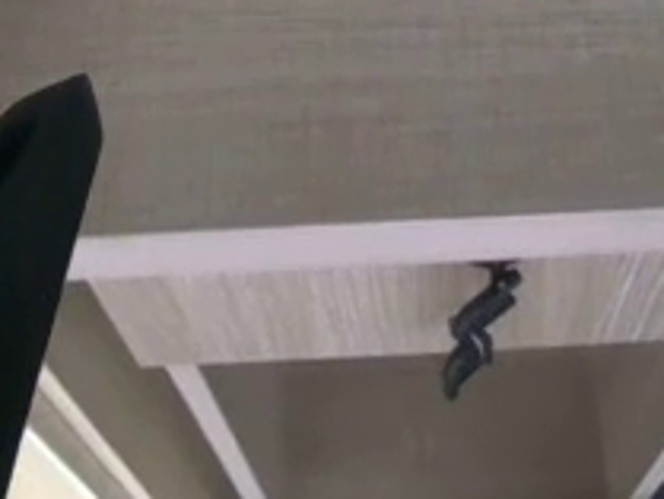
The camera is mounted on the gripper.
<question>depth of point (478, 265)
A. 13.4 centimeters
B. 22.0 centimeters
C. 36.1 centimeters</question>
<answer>C</answer>
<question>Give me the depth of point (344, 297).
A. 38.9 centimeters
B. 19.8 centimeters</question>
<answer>A</answer>
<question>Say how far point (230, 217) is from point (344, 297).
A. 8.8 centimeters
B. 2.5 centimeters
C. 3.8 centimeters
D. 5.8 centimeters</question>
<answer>A</answer>
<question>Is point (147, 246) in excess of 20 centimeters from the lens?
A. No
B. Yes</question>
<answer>B</answer>
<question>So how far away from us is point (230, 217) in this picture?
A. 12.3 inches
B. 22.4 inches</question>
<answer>A</answer>
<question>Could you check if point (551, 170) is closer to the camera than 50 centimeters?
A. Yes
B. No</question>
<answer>A</answer>
